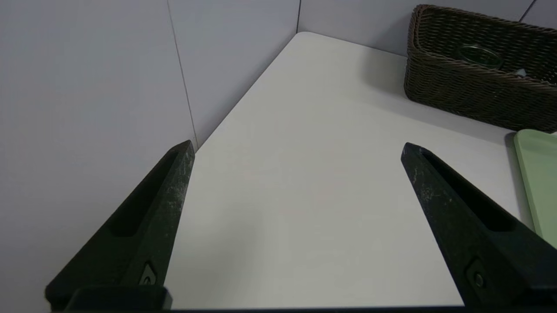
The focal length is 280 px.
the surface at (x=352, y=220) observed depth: 0.326 metres.
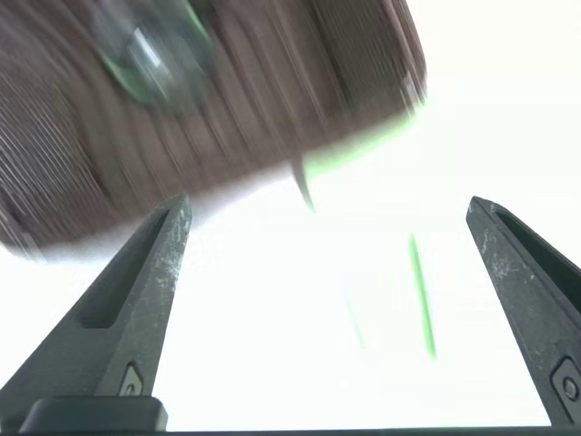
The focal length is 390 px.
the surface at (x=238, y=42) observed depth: 0.343 metres.
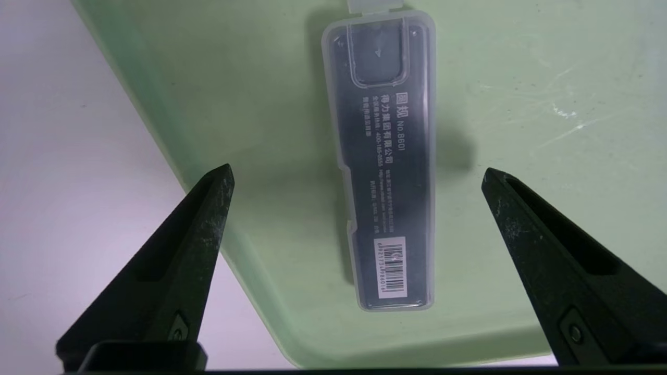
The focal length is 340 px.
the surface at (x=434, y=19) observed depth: 0.114 metres.
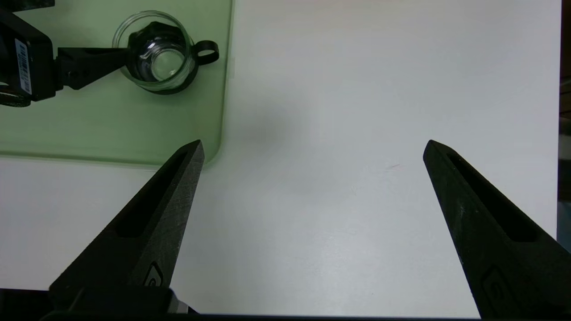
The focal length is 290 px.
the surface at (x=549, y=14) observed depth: 0.361 metres.
